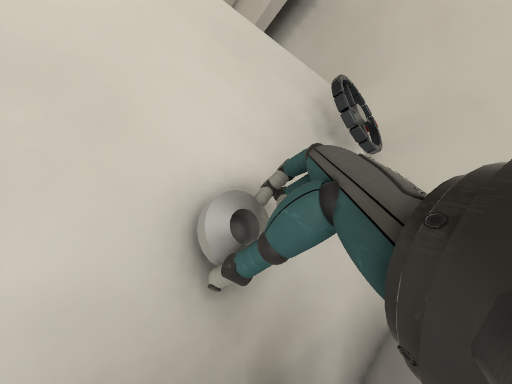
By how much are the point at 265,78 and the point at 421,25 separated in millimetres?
556

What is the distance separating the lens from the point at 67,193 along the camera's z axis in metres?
0.098

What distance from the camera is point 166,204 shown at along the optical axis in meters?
0.128

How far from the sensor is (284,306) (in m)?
0.164

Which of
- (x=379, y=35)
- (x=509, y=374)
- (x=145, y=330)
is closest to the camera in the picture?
(x=509, y=374)

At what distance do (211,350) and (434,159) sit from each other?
0.640 metres

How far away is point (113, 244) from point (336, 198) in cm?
11.5

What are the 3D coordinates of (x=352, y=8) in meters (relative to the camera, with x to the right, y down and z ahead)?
(0.318, -0.604, 0.631)

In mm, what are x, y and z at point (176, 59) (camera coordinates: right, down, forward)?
(-73, -122, 176)

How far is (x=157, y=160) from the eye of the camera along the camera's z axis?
134mm

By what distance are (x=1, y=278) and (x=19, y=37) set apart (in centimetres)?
12.7

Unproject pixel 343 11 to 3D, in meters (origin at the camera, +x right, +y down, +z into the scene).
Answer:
(0.298, -0.614, 0.652)

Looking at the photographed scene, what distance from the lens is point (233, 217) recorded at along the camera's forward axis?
147 millimetres

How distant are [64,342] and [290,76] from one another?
397mm

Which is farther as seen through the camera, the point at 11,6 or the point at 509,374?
the point at 11,6

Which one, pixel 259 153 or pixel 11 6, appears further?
pixel 259 153

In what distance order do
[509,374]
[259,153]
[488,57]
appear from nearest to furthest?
[509,374], [259,153], [488,57]

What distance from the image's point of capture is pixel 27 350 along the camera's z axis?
7.5 centimetres

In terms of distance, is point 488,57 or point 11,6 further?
point 488,57

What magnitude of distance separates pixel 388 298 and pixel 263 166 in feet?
0.563

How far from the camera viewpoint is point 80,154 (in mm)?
107

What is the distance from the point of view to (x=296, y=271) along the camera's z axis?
188 mm

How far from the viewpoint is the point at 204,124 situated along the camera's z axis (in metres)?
0.173
